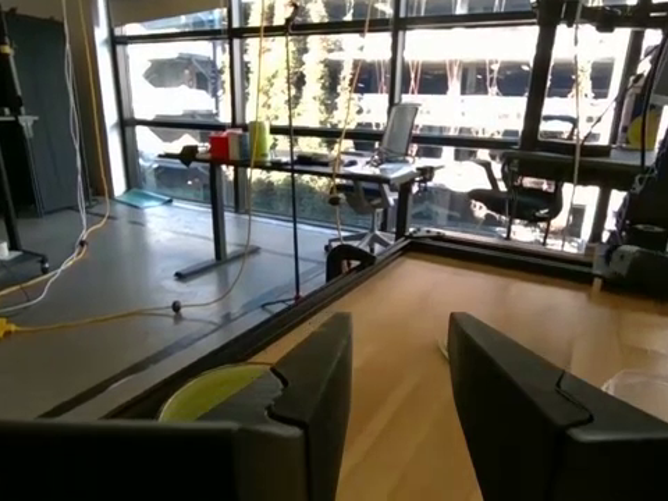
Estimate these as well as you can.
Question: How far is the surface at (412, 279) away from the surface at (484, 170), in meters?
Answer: It's about 2.465m.

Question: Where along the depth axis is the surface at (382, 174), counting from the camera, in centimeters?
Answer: The surface at (382, 174) sits about 206.9cm away.

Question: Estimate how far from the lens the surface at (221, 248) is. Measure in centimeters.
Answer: 312.8cm, roughly.

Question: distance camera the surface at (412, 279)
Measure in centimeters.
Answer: Around 70.0cm.

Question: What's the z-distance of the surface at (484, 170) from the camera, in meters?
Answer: Maybe 2.935m.

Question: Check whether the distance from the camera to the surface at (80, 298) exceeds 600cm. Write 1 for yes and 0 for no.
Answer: 0

